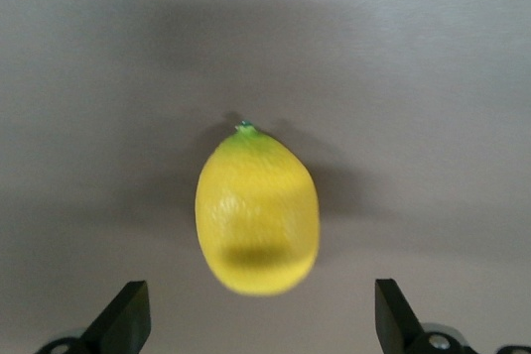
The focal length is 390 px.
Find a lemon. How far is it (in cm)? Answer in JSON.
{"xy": [256, 195], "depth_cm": 19.8}
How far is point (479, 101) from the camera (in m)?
0.21
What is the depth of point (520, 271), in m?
0.25
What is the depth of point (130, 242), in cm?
25.9
